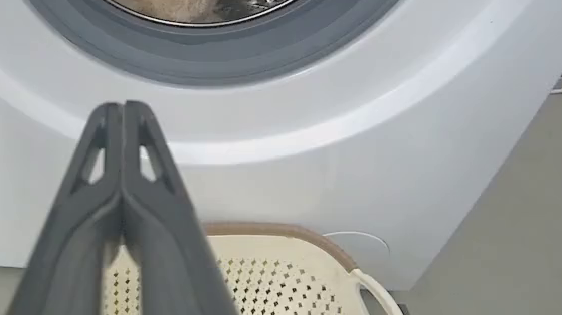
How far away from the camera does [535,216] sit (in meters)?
0.894

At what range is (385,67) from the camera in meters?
0.456

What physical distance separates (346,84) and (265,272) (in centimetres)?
24.1

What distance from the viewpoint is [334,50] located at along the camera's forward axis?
0.436 m

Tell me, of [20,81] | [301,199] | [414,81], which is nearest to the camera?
[20,81]

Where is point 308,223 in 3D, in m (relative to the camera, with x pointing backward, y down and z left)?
(-0.563, 0.068, -0.024)

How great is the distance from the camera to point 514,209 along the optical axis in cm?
89.2

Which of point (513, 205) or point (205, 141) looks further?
point (513, 205)

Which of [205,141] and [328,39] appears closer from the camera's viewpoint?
[328,39]

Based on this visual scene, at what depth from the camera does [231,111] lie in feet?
1.518

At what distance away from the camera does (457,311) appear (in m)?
0.732

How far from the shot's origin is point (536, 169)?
3.201ft

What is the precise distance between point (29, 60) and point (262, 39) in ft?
0.689

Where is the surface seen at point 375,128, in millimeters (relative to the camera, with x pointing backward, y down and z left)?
(-479, -27, -80)

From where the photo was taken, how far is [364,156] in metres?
0.503

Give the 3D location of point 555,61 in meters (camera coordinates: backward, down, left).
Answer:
(-0.456, -0.080, -0.215)

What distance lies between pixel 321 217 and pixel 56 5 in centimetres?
34.6

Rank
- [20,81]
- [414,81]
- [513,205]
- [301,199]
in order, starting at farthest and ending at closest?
[513,205] > [301,199] > [414,81] > [20,81]

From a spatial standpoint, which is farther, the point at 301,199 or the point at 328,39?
the point at 301,199

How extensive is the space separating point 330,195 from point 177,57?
215 millimetres

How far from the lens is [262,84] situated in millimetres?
448

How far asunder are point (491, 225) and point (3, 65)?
740 mm

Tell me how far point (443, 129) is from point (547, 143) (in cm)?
62.8
